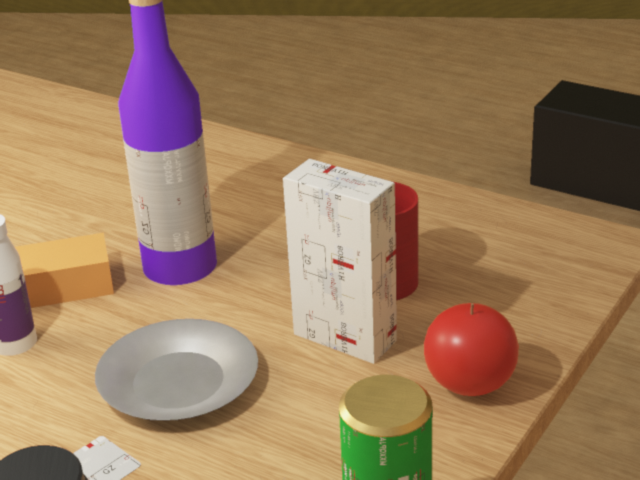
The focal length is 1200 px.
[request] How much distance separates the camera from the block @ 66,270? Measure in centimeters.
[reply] 116.2 centimeters
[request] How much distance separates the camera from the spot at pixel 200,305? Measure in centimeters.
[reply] 116.5 centimeters
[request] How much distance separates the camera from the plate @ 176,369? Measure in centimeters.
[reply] 107.4 centimeters
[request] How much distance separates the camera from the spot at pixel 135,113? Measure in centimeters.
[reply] 110.2 centimeters
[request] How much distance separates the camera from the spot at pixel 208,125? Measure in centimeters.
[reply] 149.6 centimeters
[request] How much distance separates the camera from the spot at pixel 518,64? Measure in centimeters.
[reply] 388.4 centimeters
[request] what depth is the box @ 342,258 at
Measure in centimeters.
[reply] 103.4 centimeters
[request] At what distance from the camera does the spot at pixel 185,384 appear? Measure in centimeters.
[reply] 105.6 centimeters
